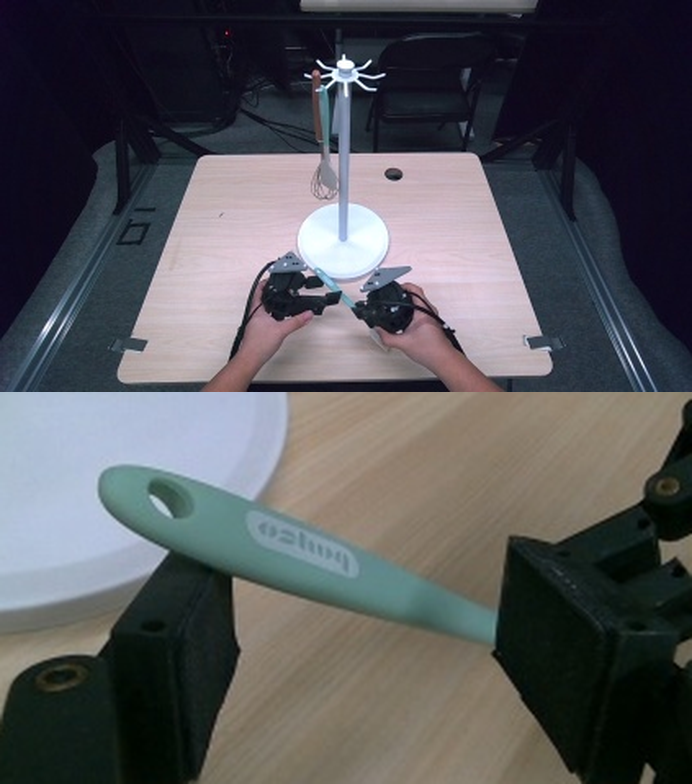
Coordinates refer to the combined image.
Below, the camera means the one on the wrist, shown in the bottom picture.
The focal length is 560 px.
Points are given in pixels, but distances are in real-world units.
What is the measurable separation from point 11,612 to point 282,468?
0.112 metres

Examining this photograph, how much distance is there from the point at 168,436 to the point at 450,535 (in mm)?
116

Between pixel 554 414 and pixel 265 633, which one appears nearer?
pixel 265 633

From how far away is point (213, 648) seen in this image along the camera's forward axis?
89mm

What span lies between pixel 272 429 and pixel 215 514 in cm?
13.4

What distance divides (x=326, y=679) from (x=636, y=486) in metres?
0.219

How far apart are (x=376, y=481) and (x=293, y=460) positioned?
3.6 cm

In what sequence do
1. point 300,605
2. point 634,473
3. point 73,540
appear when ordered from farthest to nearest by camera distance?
1. point 634,473
2. point 300,605
3. point 73,540

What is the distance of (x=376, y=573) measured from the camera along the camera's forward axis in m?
0.106

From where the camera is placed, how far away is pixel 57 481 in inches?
6.78

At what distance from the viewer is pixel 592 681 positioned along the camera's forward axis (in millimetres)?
79

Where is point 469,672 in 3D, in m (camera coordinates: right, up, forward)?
(0.043, -0.030, 0.199)

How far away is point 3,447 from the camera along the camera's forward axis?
0.563 feet

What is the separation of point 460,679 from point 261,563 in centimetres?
12.2

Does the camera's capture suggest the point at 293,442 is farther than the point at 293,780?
Yes

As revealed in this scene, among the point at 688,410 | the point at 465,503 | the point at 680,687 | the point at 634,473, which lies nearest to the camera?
the point at 680,687

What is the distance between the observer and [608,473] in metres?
0.299

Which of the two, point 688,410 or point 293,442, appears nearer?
point 688,410

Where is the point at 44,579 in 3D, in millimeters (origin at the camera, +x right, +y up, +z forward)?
(-84, 3, 154)

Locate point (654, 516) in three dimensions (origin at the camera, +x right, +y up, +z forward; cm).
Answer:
(7.7, 1.8, 14.1)

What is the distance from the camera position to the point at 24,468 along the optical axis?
0.559 feet

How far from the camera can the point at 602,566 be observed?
13.7 cm

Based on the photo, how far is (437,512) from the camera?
238 millimetres
